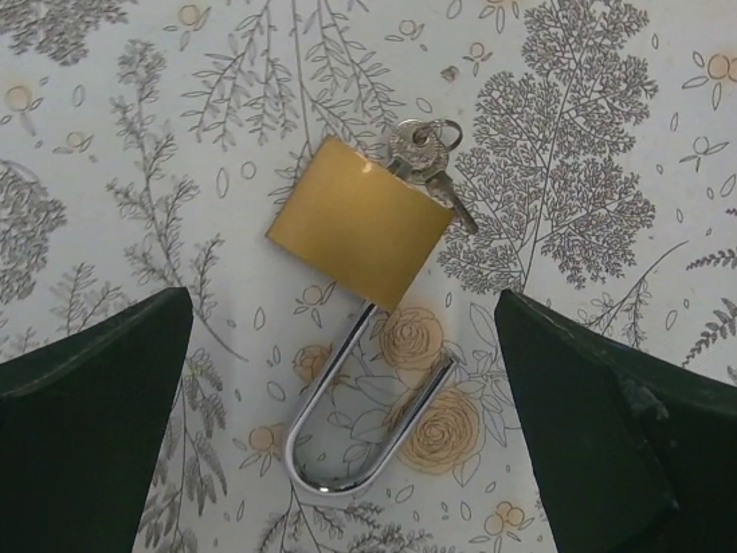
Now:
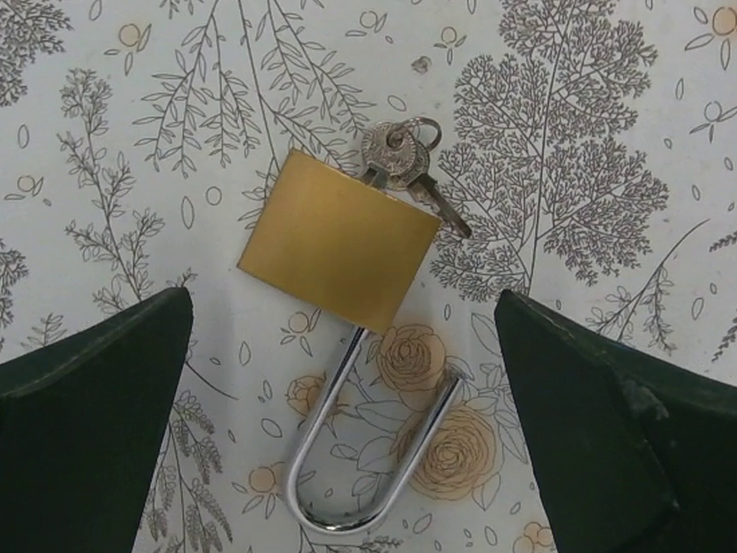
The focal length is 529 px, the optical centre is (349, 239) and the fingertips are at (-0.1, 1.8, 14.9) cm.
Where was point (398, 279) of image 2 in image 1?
[408, 265]
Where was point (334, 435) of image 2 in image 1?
[333, 403]
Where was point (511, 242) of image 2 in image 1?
[512, 242]
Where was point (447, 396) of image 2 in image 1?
[441, 377]
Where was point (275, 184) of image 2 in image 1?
[308, 166]
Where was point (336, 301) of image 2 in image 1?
[352, 277]
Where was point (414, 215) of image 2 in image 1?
[429, 208]
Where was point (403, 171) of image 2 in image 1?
[424, 166]
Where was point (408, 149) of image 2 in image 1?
[431, 147]
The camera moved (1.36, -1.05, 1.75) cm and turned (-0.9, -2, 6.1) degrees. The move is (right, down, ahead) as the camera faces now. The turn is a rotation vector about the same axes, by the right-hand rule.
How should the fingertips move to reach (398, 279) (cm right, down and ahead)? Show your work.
In image 1: (408, 265)
Lens distortion: small
Corrected for the turn = (408, 265) rotated by (0.9, 2, -6.1) degrees = (429, 249)
Disparity in x = 429 − 398 = 31 px
Pixels from centre = 429 − 349 = 80 px
Depth = (focal length × move right − pixels from centre × move ahead) ÷ disparity = (529 × 1.36 − 80 × 1.75) ÷ 31 = (719.44 − 140) ÷ 31 = 579.44 ÷ 31 = 18.7 cm
Right of the camera = (x − centre x) × depth ÷ focal length = (398 − 349) × 18.7 ÷ 529 = 1.7 cm
Down from the camera = (y − centre y) × depth ÷ focal length = (279 − 239) × 18.7 ÷ 529 = 1.4 cm
Offset = (right, down, depth) − fingertips = (1.7, 1.4, 18.7) − (-0.1, 1.8, 14.9) = (1.8, -0.4, 3.8) cm
If I closed now, would that point be between the fingertips? no
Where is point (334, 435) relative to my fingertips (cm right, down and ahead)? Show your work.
In image 1: (333, 403)
Lens distortion: small
Corrected for the turn = (333, 403) rotated by (0.9, 2, -6.1) degrees = (368, 394)
Disparity in y = 394 − 435 = -41 px
Pixels from centre = 394 − 239 = 155 px
Depth = (focal length × move down − pixels from centre × move ahead) ÷ disparity = (529 × (-1.05) − 155 × 1.75) ÷ (-41) = (-555.45 − 271.25) ÷ (-41) = -826.7 ÷ (-41) = 20.2 cm
Right of the camera = (x − centre x) × depth ÷ focal length = (334 − 349) × 20.2 ÷ 529 = -0.6 cm
Down from the camera = (y − centre y) × depth ÷ focal length = (435 − 239) × 20.2 ÷ 529 = 7.5 cm
Offset = (right, down, depth) − fingertips = (-0.6, 7.5, 20.2) − (-0.1, 1.8, 14.9) = (-0.5, 5.7, 5.3) cm
If I closed now, would that point be between the fingertips? no
